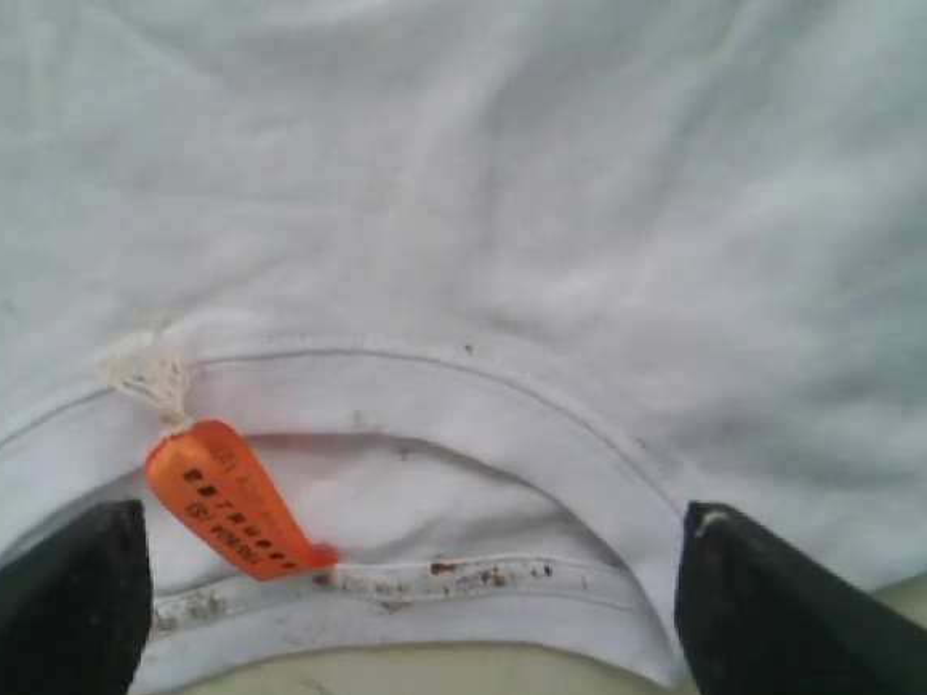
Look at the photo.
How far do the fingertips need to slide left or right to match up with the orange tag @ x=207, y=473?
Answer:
4.1 cm to the left
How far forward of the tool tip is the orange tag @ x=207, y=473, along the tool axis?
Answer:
3.1 cm
